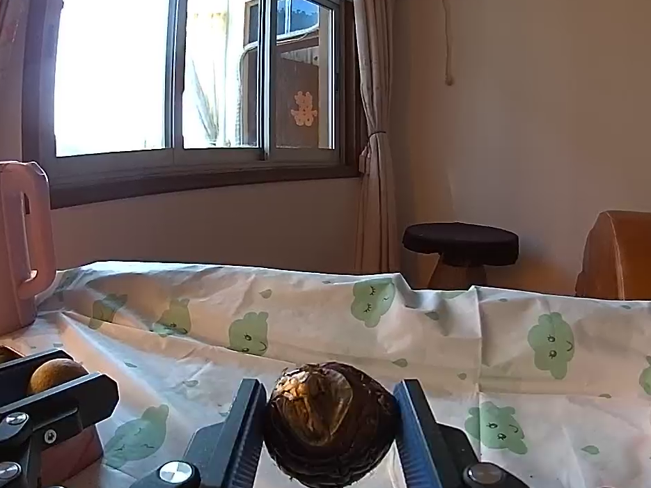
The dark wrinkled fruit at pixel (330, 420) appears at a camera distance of 10.3 centimetres.
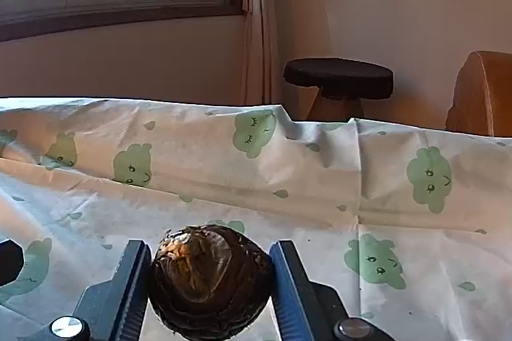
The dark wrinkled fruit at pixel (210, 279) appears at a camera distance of 10.3 centimetres.
